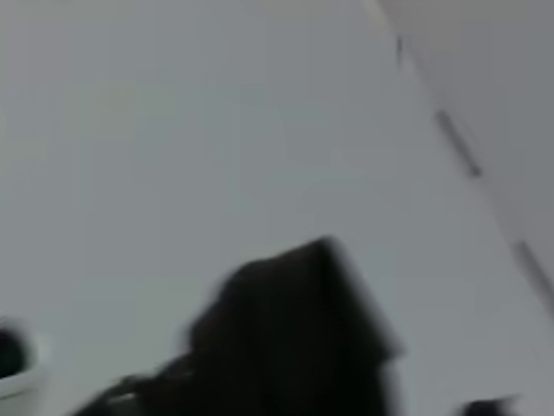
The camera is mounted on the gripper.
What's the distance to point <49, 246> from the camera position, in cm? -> It's about 73.0 cm away.
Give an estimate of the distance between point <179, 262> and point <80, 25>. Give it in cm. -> Roughly 15.5 cm.
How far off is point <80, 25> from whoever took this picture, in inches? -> Around 29.2 in.
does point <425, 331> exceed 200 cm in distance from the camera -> no
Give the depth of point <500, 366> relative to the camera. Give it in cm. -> I'd say 80.8 cm.
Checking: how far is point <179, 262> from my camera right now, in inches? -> Maybe 29.6 in.
